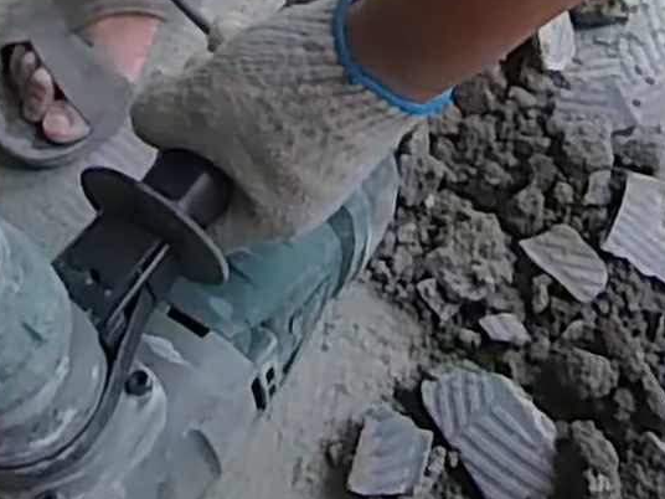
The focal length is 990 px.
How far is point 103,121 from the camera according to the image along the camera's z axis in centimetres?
69.5

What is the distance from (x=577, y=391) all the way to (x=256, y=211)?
0.960 ft

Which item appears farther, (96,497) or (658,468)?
(658,468)

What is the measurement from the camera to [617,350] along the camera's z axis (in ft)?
1.971

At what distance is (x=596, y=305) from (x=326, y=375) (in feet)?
0.585

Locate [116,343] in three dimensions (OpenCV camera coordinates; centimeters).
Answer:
(-7.6, 3.3, 35.3)

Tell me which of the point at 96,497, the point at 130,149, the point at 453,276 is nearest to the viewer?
the point at 96,497

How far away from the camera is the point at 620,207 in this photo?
656 mm

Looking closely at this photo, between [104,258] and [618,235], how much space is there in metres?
0.395

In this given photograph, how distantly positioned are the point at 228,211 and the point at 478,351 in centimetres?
29.3

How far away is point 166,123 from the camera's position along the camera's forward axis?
366 millimetres

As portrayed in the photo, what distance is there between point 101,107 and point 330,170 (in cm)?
36.7

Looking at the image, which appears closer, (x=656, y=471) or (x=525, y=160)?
(x=656, y=471)

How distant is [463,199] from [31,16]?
33.0 cm

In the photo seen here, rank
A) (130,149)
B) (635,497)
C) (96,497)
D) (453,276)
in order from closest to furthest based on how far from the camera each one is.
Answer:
(96,497) < (635,497) < (453,276) < (130,149)

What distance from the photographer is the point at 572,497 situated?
57.8 cm

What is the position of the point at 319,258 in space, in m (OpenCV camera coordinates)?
(-0.006, 0.004, 0.474)

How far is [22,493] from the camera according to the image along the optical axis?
0.362 m

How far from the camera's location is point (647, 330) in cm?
62.6

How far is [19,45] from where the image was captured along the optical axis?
0.701 m

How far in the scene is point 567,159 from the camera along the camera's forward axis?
0.680 meters

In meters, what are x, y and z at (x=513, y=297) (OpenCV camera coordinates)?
(0.119, 0.031, 0.647)

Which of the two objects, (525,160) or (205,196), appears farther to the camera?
(525,160)
